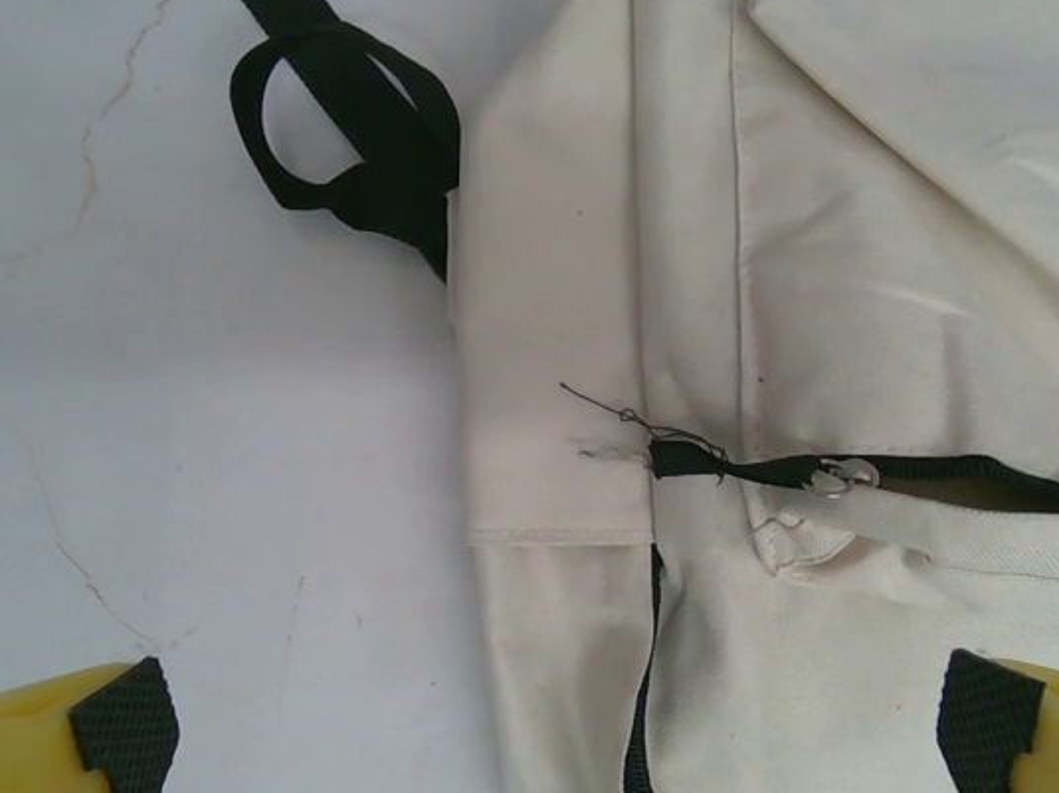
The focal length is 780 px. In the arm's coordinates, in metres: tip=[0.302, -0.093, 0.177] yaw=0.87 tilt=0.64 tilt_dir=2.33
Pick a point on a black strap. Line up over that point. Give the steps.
Black strap: at (404, 127)
Where the gripper would land: (514, 622)
Gap right in the image ≈ -0.036 m
Gap up in the image ≈ 0.161 m
Image right, in the arm's axes = (cos(yaw), sin(yaw)) = (cos(0.87), sin(0.87)) = (0.645, 0.764)
Image up, in the arm's axes = (-sin(yaw), cos(yaw)) = (-0.764, 0.645)
Move = gap right × image right + gap up × image up = -0.036 × (0.645, 0.764) + 0.161 × (-0.764, 0.645) = (-0.146, 0.076) m
New position = tip + move = (0.302, -0.093) + (-0.146, 0.076) = (0.156, -0.017) m
Distance to move = √((-0.146)² + 0.076²) = 0.165 m
Lined up before moving (within 0.02 m)? 0.165 ≥ 0.02, so no
